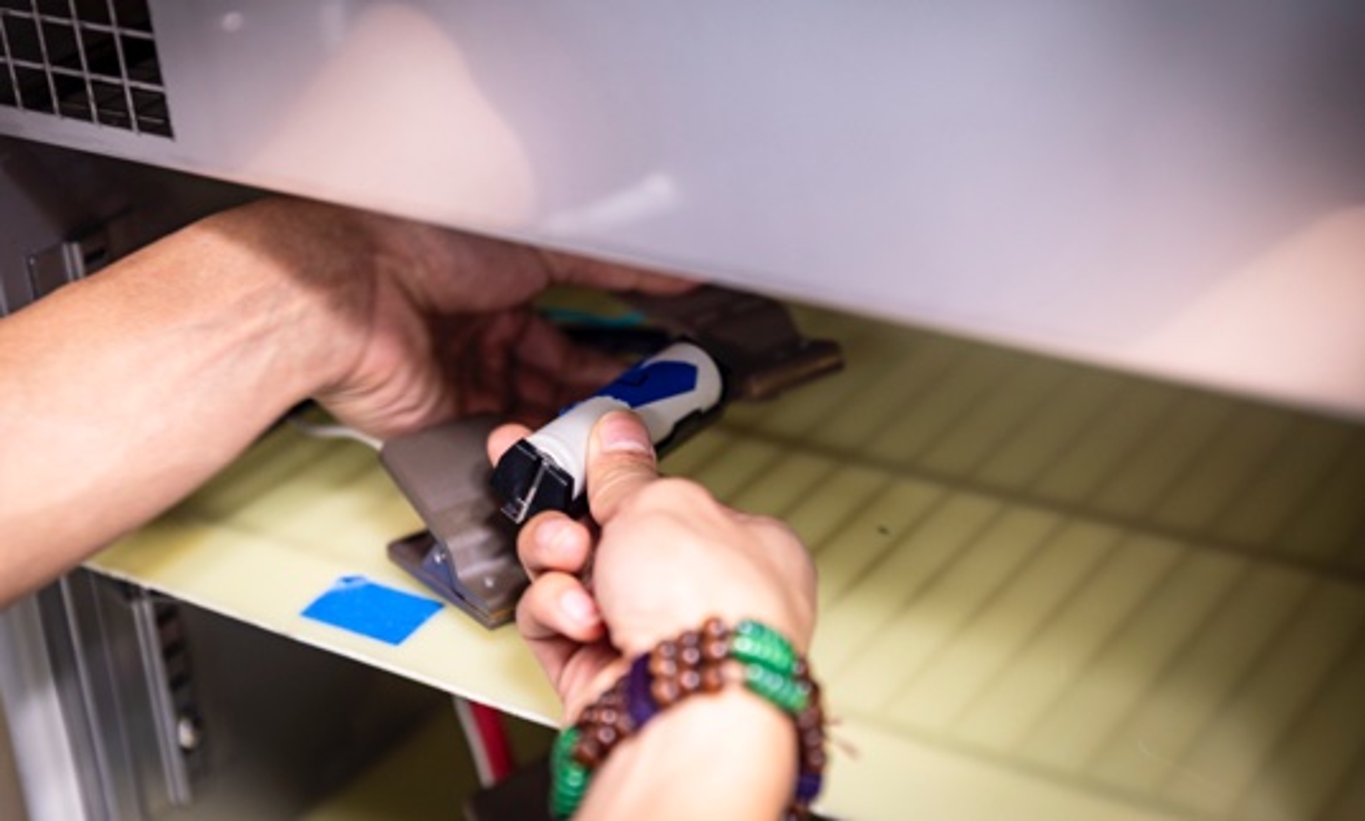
Is it more than 60 cm from the camera to the metal bracket at (456, 519)? Return a boolean.
true
How much distance separates the camera from the blue tape square at (372, 608)?
81.8 cm
Which is farther from the spot the photo was taken from, the blue and white tool handle at (570, 433) or the point at (832, 372)?
the point at (832, 372)
